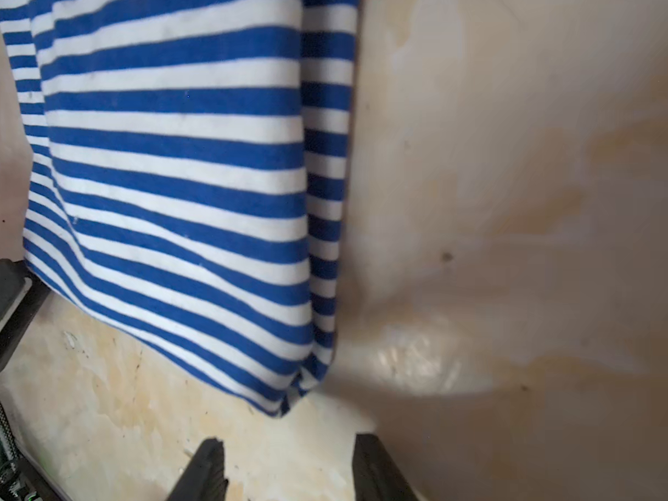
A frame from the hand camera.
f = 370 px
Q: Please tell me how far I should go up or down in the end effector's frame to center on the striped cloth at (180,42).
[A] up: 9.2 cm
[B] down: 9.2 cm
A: A
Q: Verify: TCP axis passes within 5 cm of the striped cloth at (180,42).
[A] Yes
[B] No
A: B
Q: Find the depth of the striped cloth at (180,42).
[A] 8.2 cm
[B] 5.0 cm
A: A
